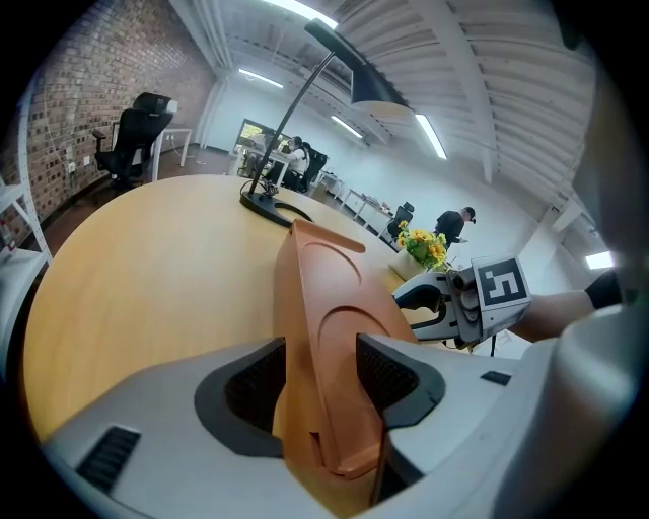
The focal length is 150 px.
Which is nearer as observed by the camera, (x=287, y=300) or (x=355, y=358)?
(x=355, y=358)

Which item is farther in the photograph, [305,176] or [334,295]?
[305,176]

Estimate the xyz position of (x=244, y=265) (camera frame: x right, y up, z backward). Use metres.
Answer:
(-0.113, -0.012, -0.206)

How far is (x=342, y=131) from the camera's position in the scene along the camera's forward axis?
14.550 ft

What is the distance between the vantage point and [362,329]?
0.442 feet

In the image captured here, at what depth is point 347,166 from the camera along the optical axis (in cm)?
541.7

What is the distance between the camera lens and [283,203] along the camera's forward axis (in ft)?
1.455

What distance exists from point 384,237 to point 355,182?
2.426 meters

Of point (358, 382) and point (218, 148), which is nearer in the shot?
point (358, 382)

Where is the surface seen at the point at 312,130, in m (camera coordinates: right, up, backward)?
(-0.350, 4.152, -4.162)

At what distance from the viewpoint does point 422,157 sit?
10.636ft

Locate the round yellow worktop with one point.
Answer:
[131,274]

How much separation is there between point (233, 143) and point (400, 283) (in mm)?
5838

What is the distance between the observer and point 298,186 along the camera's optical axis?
8.585 ft

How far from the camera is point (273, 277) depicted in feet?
0.710

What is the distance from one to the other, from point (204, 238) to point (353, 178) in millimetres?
5835

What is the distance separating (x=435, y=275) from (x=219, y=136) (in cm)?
601.8

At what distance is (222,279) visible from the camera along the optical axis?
6.67 inches

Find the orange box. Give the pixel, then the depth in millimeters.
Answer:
(328,289), 152 millimeters
